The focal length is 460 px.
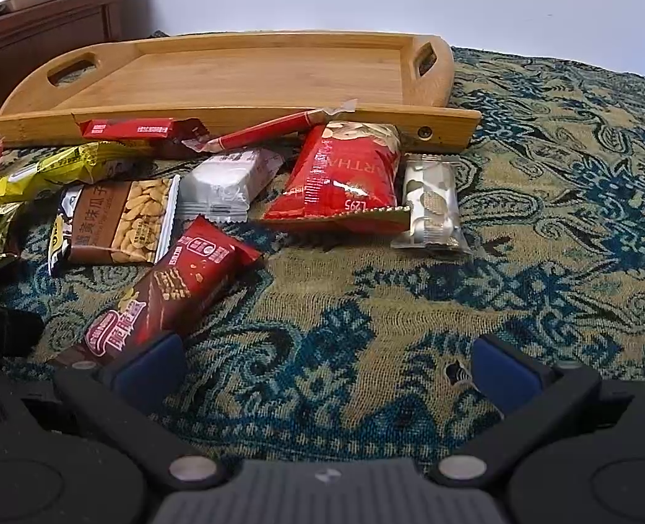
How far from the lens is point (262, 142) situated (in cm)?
22.6

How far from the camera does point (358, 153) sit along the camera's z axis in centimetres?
19.2

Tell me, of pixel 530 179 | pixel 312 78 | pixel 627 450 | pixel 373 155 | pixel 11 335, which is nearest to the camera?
pixel 627 450

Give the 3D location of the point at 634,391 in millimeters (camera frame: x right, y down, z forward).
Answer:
(59, 26, 71)

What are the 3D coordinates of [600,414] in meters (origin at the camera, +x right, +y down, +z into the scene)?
(0.053, 0.030, 0.074)

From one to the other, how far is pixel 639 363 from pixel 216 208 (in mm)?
192

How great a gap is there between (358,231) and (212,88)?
0.731 feet

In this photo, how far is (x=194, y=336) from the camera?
0.538ft

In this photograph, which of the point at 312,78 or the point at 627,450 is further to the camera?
the point at 312,78

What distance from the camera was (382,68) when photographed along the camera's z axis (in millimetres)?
378

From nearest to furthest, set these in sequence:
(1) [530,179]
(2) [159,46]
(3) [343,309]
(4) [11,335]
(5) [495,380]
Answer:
(5) [495,380] < (4) [11,335] < (3) [343,309] < (1) [530,179] < (2) [159,46]

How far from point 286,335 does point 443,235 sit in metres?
0.075

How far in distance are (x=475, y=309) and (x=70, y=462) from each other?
0.149 m

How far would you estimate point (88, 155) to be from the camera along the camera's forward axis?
0.192 metres

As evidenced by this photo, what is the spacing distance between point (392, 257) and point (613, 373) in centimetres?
10.2

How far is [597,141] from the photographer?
28.5cm

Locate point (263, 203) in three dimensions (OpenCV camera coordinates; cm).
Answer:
(-2.9, -2.8, 22.2)

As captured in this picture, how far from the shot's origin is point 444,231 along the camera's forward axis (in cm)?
18.5

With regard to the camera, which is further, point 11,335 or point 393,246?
point 393,246

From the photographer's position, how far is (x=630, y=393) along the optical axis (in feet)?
0.231

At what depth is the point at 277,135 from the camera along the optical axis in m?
0.224

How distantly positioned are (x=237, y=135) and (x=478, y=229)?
12.4 centimetres

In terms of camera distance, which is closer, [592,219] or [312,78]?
[592,219]
